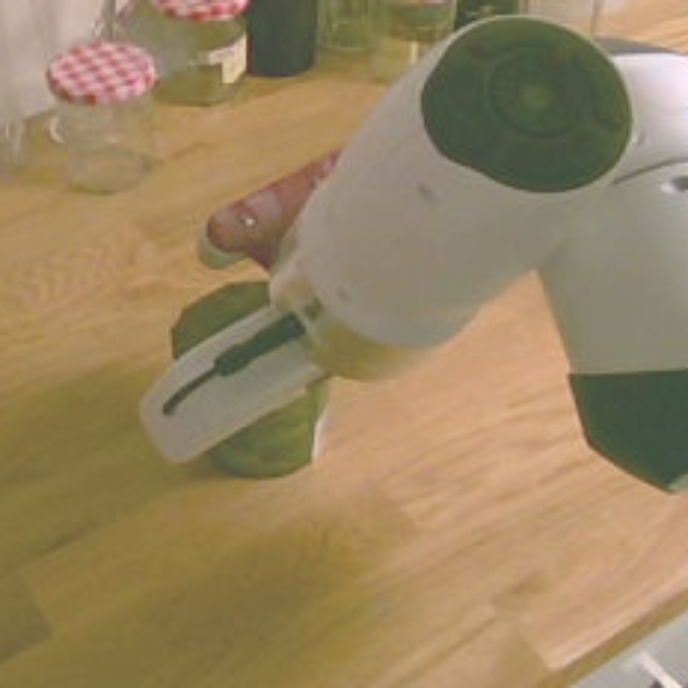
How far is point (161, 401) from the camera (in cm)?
53.7
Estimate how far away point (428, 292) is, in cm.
44.0
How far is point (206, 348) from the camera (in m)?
0.52
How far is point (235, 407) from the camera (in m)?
0.51
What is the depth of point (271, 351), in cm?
52.3
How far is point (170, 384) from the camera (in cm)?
52.7
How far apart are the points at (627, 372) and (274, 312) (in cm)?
16.1
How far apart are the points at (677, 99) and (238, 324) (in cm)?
20.5
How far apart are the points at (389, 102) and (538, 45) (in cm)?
5.5
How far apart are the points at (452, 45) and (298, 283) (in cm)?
13.4
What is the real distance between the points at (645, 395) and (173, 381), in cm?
20.0
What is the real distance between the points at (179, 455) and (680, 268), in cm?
23.9
